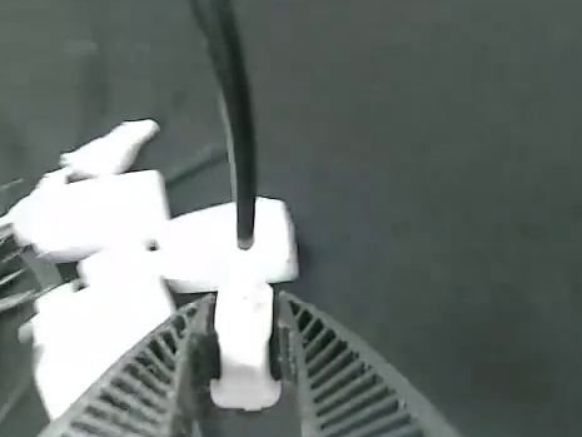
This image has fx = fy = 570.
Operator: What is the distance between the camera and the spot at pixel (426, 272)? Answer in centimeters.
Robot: Roughly 22.7 cm.
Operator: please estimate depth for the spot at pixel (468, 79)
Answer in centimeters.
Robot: I'd estimate 27.9 cm.
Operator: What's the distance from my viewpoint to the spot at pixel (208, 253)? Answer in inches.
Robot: The camera is 8.6 in from the spot at pixel (208, 253).
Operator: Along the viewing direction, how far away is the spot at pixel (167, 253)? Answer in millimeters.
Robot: Its depth is about 221 mm.
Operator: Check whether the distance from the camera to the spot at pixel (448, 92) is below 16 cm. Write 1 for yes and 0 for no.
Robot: 0
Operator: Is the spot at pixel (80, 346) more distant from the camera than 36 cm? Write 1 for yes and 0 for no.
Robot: 0
